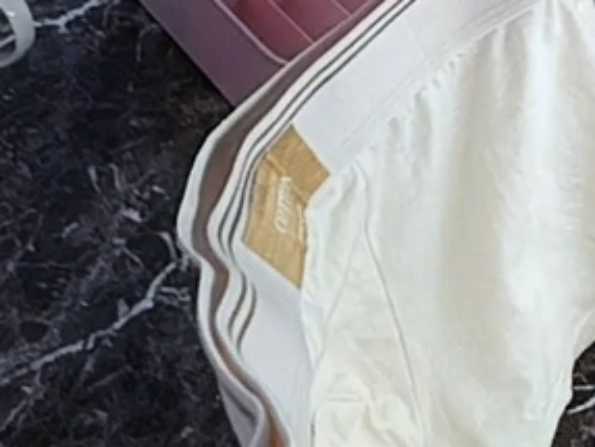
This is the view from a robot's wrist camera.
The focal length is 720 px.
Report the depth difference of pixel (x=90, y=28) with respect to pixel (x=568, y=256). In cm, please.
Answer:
34.8 cm
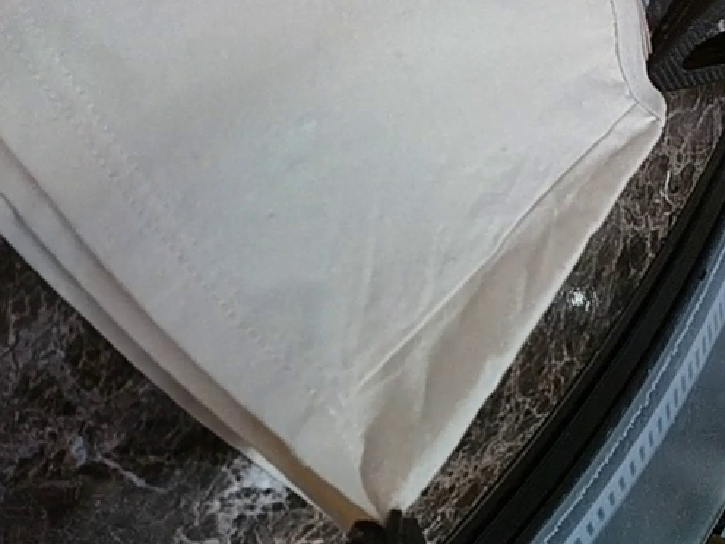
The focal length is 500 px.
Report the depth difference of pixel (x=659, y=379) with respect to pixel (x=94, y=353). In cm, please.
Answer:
14.3 cm
